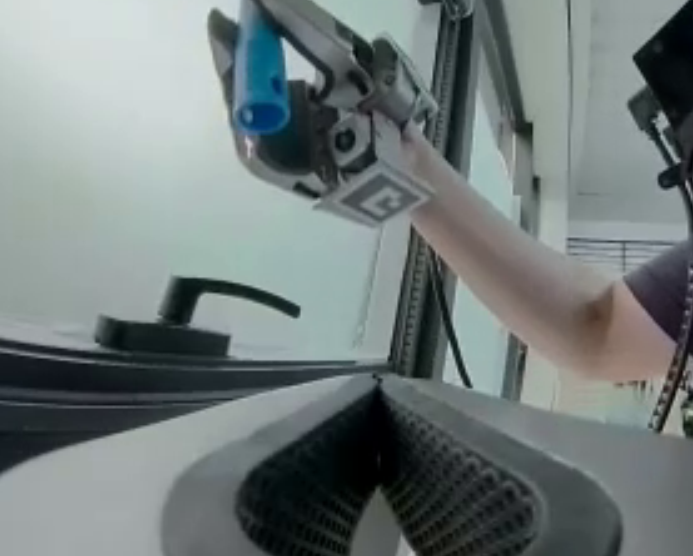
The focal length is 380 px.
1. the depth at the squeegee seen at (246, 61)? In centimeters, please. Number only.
19.7
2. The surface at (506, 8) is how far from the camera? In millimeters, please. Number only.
1308
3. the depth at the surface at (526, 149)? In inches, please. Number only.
89.9
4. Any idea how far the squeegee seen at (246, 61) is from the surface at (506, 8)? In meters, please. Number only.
1.712
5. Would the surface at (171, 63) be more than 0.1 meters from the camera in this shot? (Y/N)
Y
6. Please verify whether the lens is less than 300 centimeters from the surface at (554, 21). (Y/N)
Y
